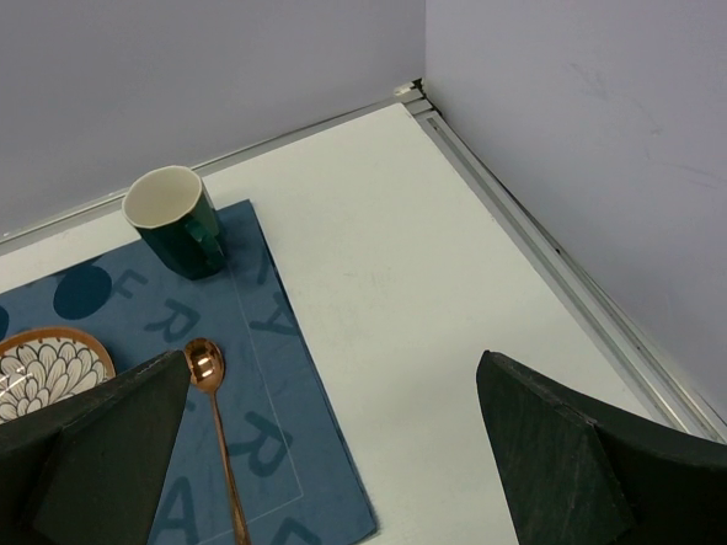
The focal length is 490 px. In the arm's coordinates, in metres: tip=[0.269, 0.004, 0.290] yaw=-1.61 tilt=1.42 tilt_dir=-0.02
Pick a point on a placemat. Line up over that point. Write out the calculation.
Placemat: pixel (272, 455)
Where the gripper would land: (387, 510)
Offset right in the image ~ -0.099 m
Offset up in the image ~ 0.047 m
Image right, in the arm's axes = (cos(yaw), sin(yaw)) = (cos(-1.61), sin(-1.61)) = (-0.039, -0.999)
Image up, in the arm's axes = (-sin(yaw), cos(yaw)) = (0.999, -0.039)
Move = offset right * image right + offset up * image up = -0.099 * (-0.039, -0.999) + 0.047 * (0.999, -0.039) = (0.051, 0.097) m
Target = tip + move = (0.269, 0.004) + (0.051, 0.097) = (0.320, 0.101) m
Length of the move = sqrt(0.051**2 + 0.097**2) = 0.110 m
Lined up before moving (within 0.02 m)? 0.110 >= 0.02, so no
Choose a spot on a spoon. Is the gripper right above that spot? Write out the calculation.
Spoon: pixel (207, 369)
Where the gripper would land: (387, 510)
Offset right in the image ~ -0.167 m
Offset up in the image ~ 0.130 m
Image right, in the arm's axes = (cos(yaw), sin(yaw)) = (cos(-1.61), sin(-1.61)) = (-0.039, -0.999)
Image up, in the arm's axes = (-sin(yaw), cos(yaw)) = (0.999, -0.039)
Move = offset right * image right + offset up * image up = -0.167 * (-0.039, -0.999) + 0.130 * (0.999, -0.039) = (0.136, 0.162) m
Target = tip + move = (0.269, 0.004) + (0.136, 0.162) = (0.405, 0.166) m
Length of the move = sqrt(0.136**2 + 0.162**2) = 0.212 m
Lined up (within 0.02 m)? 0.212 >= 0.02, so no
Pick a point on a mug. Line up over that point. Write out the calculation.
Mug: pixel (174, 222)
Where the gripper would land: (387, 510)
Offset right in the image ~ -0.180 m
Offset up in the image ~ 0.240 m
Image right, in the arm's axes = (cos(yaw), sin(yaw)) = (cos(-1.61), sin(-1.61)) = (-0.039, -0.999)
Image up, in the arm's axes = (-sin(yaw), cos(yaw)) = (0.999, -0.039)
Move = offset right * image right + offset up * image up = -0.180 * (-0.039, -0.999) + 0.240 * (0.999, -0.039) = (0.247, 0.170) m
Target = tip + move = (0.269, 0.004) + (0.247, 0.170) = (0.516, 0.174) m
Length of the move = sqrt(0.247**2 + 0.170**2) = 0.300 m
Lined up before moving (within 0.02 m)? 0.300 >= 0.02, so no
